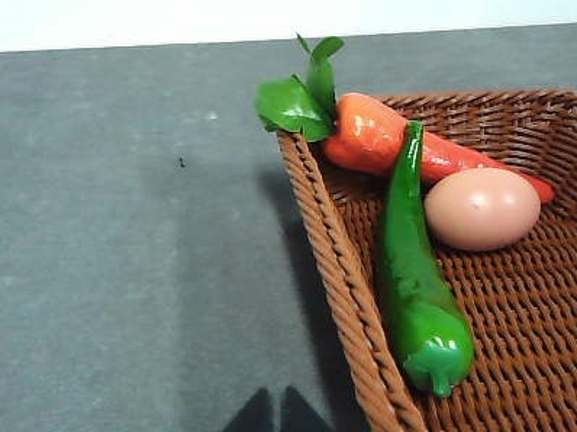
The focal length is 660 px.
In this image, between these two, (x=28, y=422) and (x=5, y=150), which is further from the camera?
(x=5, y=150)

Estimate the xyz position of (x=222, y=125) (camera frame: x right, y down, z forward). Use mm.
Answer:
(-54, -75, 545)

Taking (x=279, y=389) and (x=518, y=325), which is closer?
(x=279, y=389)

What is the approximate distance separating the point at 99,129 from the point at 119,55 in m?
0.197

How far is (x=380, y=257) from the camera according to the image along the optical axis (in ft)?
1.068

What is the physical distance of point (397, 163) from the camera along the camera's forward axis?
1.191 feet

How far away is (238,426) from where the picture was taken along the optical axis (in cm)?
10.2

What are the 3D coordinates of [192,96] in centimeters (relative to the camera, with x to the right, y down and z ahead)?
(-8.7, -10.8, 60.1)

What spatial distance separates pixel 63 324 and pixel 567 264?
0.264 m

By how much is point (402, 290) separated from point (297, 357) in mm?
62

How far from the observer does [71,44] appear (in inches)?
28.40

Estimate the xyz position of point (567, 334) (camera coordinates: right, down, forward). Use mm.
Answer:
(129, 55, 305)

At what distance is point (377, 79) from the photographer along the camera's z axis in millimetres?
643

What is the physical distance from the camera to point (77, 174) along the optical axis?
18.40 inches

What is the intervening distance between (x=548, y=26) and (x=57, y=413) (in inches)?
28.92

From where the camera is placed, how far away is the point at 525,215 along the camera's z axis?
0.342 m

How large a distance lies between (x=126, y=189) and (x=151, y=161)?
4.3 cm

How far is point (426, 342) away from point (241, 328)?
108mm

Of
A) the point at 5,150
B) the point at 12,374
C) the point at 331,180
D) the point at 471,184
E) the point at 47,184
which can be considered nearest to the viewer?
the point at 12,374

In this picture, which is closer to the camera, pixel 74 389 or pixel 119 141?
pixel 74 389

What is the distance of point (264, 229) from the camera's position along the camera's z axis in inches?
15.93

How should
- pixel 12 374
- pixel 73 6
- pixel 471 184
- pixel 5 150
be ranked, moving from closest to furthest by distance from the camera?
pixel 12 374
pixel 471 184
pixel 5 150
pixel 73 6

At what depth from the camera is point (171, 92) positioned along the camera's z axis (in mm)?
612
